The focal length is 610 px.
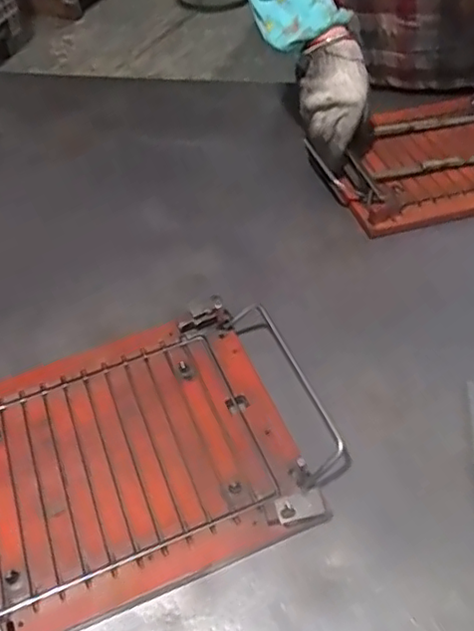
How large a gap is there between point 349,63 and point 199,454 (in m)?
0.497

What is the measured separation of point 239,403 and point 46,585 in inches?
8.48

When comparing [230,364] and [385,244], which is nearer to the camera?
[230,364]

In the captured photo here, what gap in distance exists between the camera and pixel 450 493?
0.506 m

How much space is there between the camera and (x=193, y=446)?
0.534 m

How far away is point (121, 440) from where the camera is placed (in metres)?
0.547

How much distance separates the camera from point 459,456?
1.727 ft

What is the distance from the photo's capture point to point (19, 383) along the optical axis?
1.941ft

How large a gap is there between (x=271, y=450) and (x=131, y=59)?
254.1 cm

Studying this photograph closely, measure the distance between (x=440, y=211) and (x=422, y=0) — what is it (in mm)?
306

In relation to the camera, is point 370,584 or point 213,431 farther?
point 213,431

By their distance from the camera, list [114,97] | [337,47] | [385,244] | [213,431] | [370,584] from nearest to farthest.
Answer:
1. [370,584]
2. [213,431]
3. [337,47]
4. [385,244]
5. [114,97]

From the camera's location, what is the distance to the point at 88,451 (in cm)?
54.2

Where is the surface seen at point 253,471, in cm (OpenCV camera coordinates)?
(1.4, 13.0, 51.8)

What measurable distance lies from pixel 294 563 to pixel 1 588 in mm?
222

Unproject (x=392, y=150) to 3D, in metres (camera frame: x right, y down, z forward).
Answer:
(0.213, -0.226, 0.832)

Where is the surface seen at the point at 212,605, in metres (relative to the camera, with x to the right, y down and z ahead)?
(-0.018, 0.216, 0.464)

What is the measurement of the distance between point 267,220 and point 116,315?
221mm

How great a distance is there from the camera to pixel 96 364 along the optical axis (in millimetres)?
596

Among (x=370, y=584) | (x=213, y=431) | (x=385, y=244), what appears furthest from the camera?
(x=385, y=244)

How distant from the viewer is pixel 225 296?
0.631m

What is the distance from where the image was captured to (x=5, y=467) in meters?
0.536

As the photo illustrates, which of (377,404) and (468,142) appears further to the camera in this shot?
(468,142)
